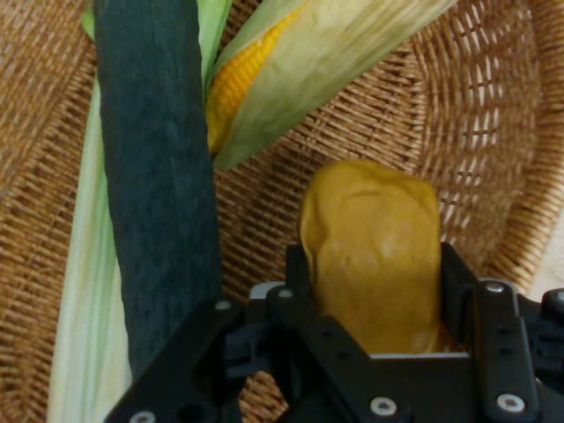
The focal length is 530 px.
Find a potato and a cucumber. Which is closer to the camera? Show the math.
Potato: pixel (371, 256), depth ≈ 16.8 cm
Cucumber: pixel (159, 194), depth ≈ 19.3 cm
Compare the depths: 16.8 < 19.3
Closer to the camera: potato
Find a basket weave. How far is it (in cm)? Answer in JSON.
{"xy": [493, 115], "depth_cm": 24.5}
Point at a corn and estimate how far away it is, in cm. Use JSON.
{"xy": [291, 62], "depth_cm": 21.8}
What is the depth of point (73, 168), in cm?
26.4
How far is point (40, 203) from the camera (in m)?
0.262
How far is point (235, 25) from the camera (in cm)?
26.4
